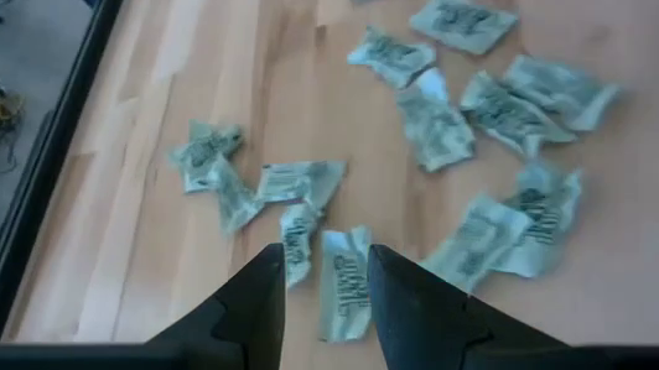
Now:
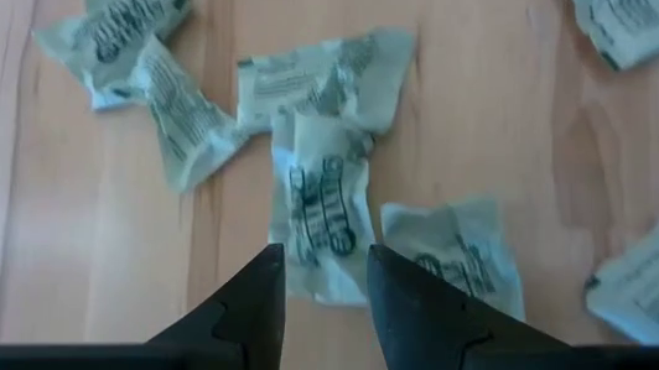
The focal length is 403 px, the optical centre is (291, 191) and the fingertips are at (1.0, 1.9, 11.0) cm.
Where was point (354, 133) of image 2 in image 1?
[310, 207]
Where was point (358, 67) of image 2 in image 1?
[315, 176]
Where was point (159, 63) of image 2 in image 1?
[223, 168]
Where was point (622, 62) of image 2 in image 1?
[430, 169]
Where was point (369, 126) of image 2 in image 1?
[316, 205]
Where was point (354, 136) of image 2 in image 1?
[310, 209]
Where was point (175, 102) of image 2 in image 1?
[229, 188]
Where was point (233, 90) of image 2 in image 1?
[259, 181]
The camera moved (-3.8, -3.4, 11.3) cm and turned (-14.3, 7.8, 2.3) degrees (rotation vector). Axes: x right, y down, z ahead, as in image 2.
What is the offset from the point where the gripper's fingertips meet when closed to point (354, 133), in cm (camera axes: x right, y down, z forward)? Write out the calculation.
Match in image 1: (310, 207)
Lens distortion: small
With the camera's turn undone = (310, 207) rotated by (14.3, -7.8, -2.3) degrees = (253, 105)
Parallax in x = 253 - 354 = -101 px
Pixels from centre = 253 - 291 = -38 px
Depth = (focal length * move right - pixels from centre * move ahead) / parallax = (403 * (-3.8) - (-38) * 11.3) / (-101) = (-1531.4 - (-429.4)) / (-101) = -1102 / (-101) = 10.9 cm
Right of the camera = (x - centre x) * depth / focal length = (354 - 291) * 10.9 / 403 = 1.7 cm
Down from the camera = (y - centre y) * depth / focal length = (133 - 191) * 10.9 / 403 = -1.6 cm
From the fingertips = (right, down, depth) - fingertips = (1.7, -1.6, 10.9) - (1.0, 1.9, 11.0) = (0.7, -3.5, -0.1) cm
Is that point where the fingertips would close? no
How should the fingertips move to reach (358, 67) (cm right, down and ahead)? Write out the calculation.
Match in image 1: (315, 176)
Lens distortion: small
With the camera's turn undone = (315, 176) rotated by (14.3, -7.8, -2.3) degrees = (257, 72)
Parallax in x = 257 - 358 = -101 px
Pixels from centre = 257 - 291 = -34 px
Depth = (focal length * move right - pixels from centre * move ahead) / parallax = (403 * (-3.8) - (-34) * 11.3) / (-101) = (-1531.4 - (-384.2)) / (-101) = -1147.2 / (-101) = 11.4 cm
Right of the camera = (x - centre x) * depth / focal length = (358 - 291) * 11.4 / 403 = 1.9 cm
Down from the camera = (y - centre y) * depth / focal length = (67 - 191) * 11.4 / 403 = -3.5 cm
From the fingertips = (right, down, depth) - fingertips = (1.9, -3.5, 11.4) - (1.0, 1.9, 11.0) = (0.9, -5.4, 0.4) cm
Is that point where the fingertips would close? no
